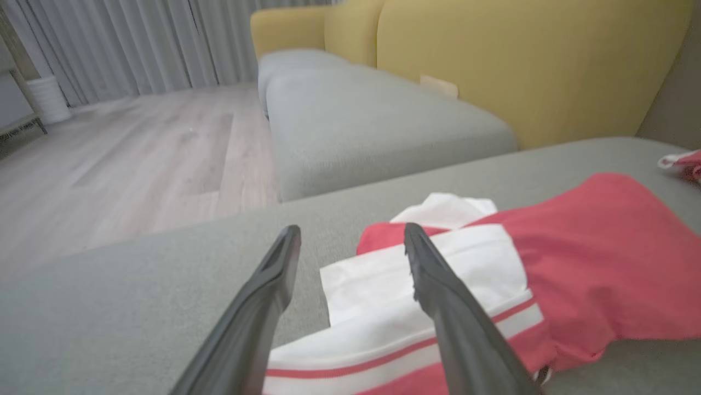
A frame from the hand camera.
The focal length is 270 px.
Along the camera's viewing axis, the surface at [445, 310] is 71 millimeters out.
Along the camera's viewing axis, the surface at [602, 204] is 222 millimeters out.
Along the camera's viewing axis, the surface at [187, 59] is 2951 millimeters out.
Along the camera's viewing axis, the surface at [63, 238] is 906 millimeters out.
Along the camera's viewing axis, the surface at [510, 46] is 656 millimeters out.
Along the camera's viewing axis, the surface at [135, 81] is 2906 millimeters out.
